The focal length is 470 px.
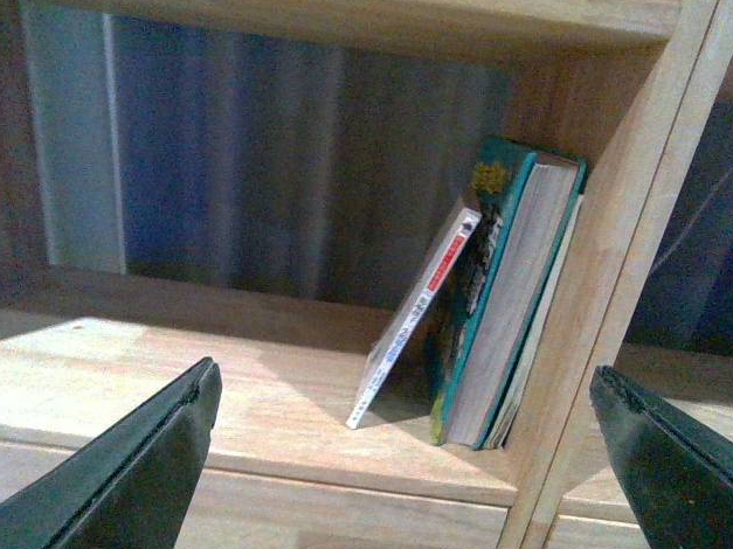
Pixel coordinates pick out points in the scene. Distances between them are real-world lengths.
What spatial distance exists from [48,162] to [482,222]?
590 millimetres

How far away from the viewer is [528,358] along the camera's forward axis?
0.363 meters

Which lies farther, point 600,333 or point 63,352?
point 63,352

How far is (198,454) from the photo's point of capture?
0.090 meters

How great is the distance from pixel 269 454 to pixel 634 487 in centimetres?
32.2

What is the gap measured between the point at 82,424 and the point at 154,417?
0.363 meters

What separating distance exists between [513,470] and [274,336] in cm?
29.7

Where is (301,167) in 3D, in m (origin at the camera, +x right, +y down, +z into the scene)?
(-0.094, -0.154, 0.672)

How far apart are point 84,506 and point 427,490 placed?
0.347 meters

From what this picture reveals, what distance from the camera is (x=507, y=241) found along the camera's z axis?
12.97 inches

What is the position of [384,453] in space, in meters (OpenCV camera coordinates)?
(0.015, 0.149, 0.384)

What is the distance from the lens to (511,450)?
388 mm

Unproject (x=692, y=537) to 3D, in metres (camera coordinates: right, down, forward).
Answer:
(0.053, 0.043, 0.075)

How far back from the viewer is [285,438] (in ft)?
1.263

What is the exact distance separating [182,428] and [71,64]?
0.707m

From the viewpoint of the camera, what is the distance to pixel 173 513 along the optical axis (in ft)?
0.270

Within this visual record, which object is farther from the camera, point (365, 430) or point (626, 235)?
point (365, 430)

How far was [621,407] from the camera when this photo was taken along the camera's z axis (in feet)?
0.299

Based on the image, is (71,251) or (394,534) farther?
(71,251)

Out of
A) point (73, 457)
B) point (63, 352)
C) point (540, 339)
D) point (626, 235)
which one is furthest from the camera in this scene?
point (63, 352)

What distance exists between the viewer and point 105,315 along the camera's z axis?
541mm

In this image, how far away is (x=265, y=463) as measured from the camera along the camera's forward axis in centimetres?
36.2

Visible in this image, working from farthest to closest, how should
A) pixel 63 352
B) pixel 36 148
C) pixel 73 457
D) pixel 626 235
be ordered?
pixel 36 148, pixel 63 352, pixel 626 235, pixel 73 457
